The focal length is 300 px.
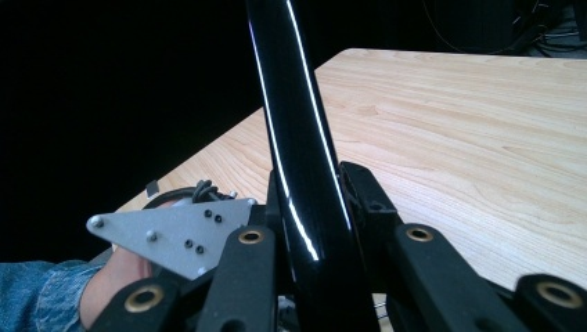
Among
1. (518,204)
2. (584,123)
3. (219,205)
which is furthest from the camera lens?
(584,123)

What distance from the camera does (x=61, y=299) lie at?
23.0cm

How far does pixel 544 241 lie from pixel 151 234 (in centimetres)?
28.0

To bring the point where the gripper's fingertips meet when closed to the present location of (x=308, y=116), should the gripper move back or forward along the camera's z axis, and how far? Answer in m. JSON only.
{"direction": "back", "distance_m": 0.031}

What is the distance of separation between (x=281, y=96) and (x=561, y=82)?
42.3 cm

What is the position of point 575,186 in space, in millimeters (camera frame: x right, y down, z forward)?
(240, 17, 254)

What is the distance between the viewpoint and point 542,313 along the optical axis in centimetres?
4.9

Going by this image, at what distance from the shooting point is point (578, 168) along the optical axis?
0.869 ft

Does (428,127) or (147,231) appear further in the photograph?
(428,127)

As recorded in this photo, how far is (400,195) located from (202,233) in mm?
219

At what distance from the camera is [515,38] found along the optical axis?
1396 mm

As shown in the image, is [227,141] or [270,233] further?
[227,141]

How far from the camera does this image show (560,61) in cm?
37.8

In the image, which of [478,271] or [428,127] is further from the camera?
[428,127]

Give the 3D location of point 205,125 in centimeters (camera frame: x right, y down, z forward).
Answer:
(-26.2, -12.3, 90.3)

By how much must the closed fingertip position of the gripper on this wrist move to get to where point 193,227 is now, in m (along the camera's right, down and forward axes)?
(-0.066, 0.029, 0.060)

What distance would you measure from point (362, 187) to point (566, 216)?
24.9 centimetres

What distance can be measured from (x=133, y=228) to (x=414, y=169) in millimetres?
285

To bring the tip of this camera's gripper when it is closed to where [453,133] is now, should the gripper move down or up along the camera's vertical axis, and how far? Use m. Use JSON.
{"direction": "up", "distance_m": 0.045}

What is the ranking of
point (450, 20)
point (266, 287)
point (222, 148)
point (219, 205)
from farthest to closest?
1. point (450, 20)
2. point (222, 148)
3. point (219, 205)
4. point (266, 287)

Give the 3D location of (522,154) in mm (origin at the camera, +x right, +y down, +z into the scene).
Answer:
(229, -12, 298)

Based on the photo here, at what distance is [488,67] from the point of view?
0.427 m

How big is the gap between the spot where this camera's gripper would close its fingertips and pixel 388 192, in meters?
0.235

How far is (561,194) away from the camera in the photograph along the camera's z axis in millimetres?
253

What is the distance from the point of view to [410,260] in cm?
6.2

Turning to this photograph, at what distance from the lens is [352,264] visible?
0.067m

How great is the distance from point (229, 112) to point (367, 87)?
532 mm
